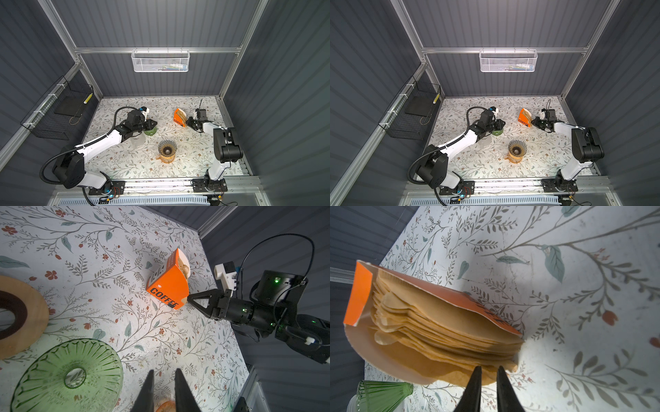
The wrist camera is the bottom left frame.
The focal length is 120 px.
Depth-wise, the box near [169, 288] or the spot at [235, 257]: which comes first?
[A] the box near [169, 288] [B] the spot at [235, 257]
[A] the box near [169, 288]
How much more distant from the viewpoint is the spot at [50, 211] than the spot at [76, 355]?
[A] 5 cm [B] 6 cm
[B] 6 cm
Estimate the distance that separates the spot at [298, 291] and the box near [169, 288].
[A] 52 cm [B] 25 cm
[B] 25 cm
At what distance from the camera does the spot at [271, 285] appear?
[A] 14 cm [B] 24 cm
[B] 24 cm
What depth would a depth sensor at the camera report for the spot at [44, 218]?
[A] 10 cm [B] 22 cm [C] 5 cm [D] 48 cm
[B] 22 cm
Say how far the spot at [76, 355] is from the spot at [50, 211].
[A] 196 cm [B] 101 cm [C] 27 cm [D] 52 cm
[C] 27 cm
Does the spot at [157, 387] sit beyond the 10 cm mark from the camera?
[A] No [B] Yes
[B] Yes
